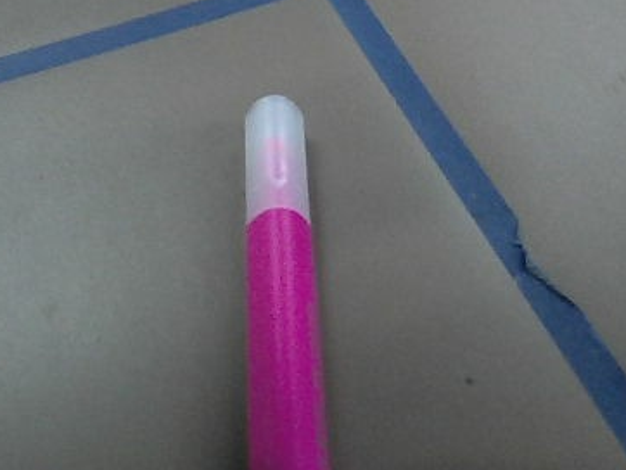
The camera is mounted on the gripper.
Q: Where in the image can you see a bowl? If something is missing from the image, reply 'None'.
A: None
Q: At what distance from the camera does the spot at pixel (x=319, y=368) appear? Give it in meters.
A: about 0.170 m
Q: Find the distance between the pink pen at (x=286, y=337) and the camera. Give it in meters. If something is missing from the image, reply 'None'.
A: about 0.168 m
